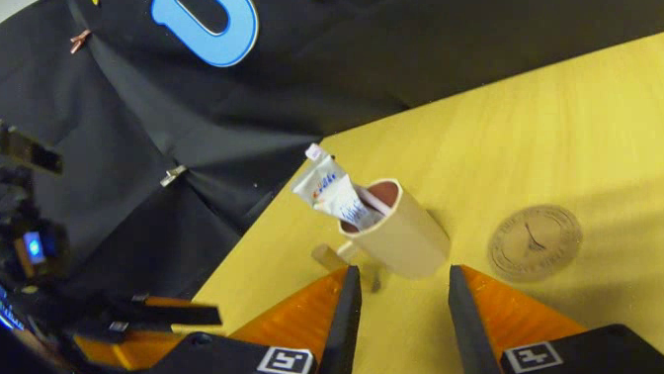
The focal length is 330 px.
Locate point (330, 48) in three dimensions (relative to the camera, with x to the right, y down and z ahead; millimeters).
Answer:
(-10, -294, 552)

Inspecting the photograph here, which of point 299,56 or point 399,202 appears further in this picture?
point 299,56

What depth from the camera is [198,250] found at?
113.2cm

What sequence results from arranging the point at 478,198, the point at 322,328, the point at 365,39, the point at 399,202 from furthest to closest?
1. the point at 365,39
2. the point at 478,198
3. the point at 399,202
4. the point at 322,328

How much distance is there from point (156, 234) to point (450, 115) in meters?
1.066

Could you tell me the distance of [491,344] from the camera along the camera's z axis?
8.1cm

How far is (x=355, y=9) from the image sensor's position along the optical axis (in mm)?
451

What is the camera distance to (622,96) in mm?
234

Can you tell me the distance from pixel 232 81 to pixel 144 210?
0.637 metres

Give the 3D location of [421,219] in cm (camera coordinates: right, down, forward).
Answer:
(8.0, 3.5, 28.1)

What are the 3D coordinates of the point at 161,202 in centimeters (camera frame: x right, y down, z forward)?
(-62.0, 8.9, 103.7)

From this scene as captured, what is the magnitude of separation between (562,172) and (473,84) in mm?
319

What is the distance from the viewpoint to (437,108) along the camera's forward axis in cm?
55.0

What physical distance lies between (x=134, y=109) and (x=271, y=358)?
3.954ft

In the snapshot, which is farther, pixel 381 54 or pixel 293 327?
pixel 381 54

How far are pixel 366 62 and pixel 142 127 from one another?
2.967 ft

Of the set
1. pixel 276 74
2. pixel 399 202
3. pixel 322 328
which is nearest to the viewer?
pixel 322 328

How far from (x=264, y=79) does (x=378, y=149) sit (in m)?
0.346

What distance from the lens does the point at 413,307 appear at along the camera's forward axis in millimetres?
291

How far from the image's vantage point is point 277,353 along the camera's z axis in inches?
3.19

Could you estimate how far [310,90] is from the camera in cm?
68.1

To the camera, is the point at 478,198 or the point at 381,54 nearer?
the point at 478,198

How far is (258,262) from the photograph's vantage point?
0.701 meters
